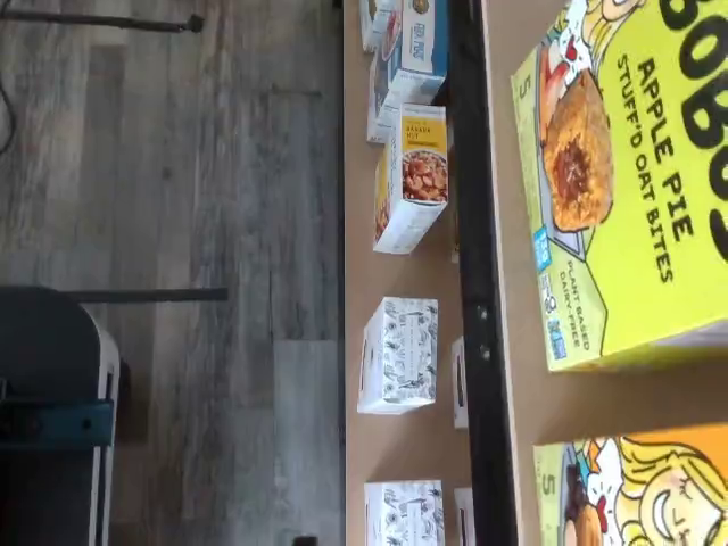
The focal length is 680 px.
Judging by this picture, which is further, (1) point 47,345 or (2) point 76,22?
(2) point 76,22

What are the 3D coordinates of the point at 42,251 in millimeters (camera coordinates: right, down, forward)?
(-491, -50, 1024)

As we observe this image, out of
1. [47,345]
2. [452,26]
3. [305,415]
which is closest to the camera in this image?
[452,26]

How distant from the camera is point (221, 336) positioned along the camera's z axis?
1.023 metres

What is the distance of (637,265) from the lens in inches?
9.73

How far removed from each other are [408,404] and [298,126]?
0.561 meters

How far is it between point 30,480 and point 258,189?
59.1cm

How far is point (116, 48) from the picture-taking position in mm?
1144

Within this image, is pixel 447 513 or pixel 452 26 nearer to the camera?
pixel 452 26

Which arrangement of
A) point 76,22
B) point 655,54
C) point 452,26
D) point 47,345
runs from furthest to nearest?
point 76,22 > point 47,345 > point 452,26 > point 655,54

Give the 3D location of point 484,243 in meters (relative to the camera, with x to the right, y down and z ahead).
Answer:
(0.058, -0.022, 0.359)

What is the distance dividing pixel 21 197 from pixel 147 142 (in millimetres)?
204

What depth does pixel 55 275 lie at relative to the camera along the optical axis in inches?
40.00

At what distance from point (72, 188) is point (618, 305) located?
98.5 centimetres

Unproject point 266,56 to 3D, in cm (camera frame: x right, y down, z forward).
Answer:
(-18.3, -39.1, 117.7)

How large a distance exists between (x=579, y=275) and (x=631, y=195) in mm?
47

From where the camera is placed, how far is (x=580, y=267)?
28.4 cm

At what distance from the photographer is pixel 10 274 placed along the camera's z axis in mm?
1008

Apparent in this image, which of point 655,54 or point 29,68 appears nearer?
point 655,54

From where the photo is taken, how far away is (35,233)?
3.380 feet

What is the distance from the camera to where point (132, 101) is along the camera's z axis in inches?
43.99

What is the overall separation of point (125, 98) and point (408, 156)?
0.541 metres

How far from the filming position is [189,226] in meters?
1.065
